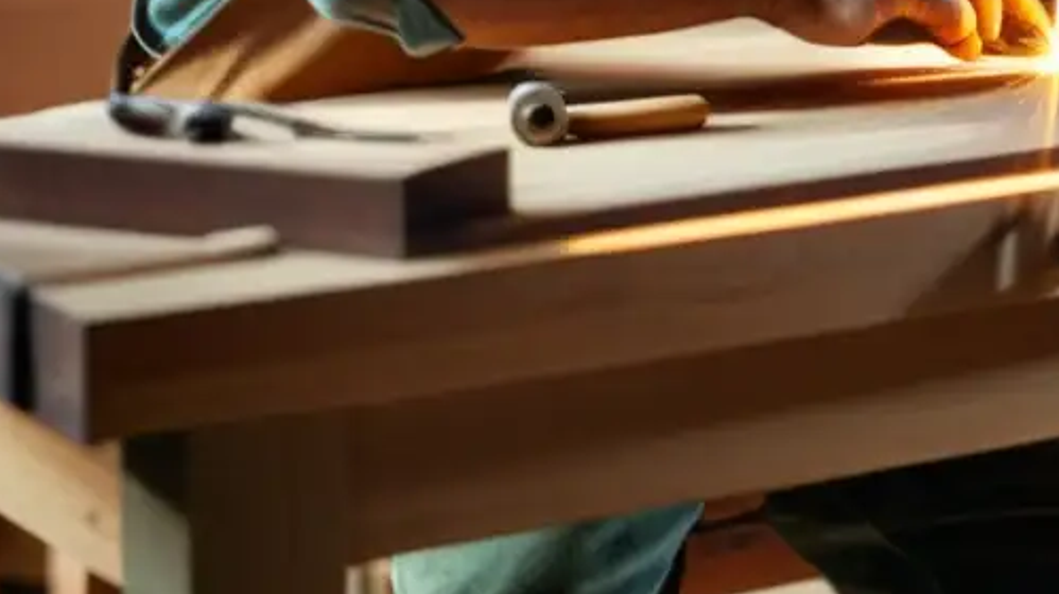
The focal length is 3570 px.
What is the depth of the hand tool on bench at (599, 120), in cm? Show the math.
Opposite edges: (508, 113), (709, 113)
Real span: about 13.2 cm
Span in the image = 709 - 508 = 201 px
Distance from the camera = focal length * real span / span in the image = 3570 * 13.2 / 201 = 234.4 cm
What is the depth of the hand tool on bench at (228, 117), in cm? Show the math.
Opposite edges: (107, 114), (425, 136)
Real span: about 19.7 cm
Span in the image = sqrt((425 - 107)^2 + (136 - 114)^2) = 319 px
Distance from the camera = focal length * real span / span in the image = 3570 * 19.7 / 319 = 220.5 cm
